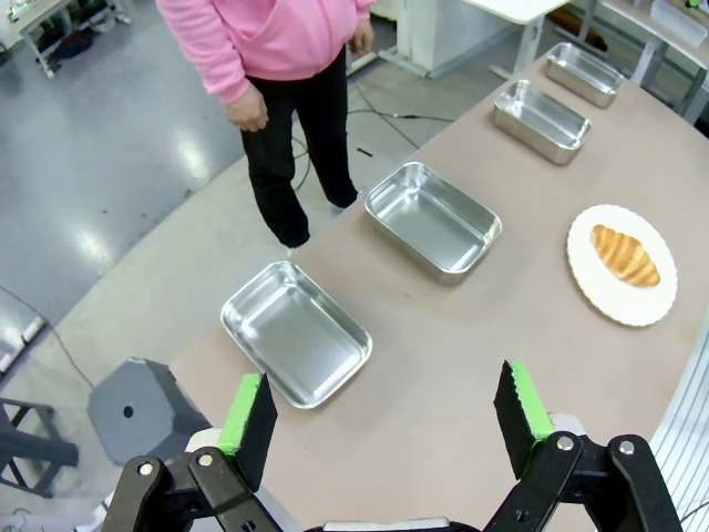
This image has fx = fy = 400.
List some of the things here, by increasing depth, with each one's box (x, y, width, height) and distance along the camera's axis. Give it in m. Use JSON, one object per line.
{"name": "white plate", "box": [567, 205, 110, 122], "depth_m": 0.521}
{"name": "rectangular metal tray", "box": [220, 262, 152, 147], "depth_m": 0.534}
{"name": "croissant", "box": [593, 225, 67, 62], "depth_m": 0.541}
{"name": "rectangular metal tray", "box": [366, 162, 136, 123], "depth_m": 0.603}
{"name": "rectangular metal tray", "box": [494, 80, 96, 85], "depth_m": 0.725}
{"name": "rectangular metal tray", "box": [546, 43, 78, 65], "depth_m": 0.791}
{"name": "gray plastic stool", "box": [88, 358, 122, 108], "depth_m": 0.939}

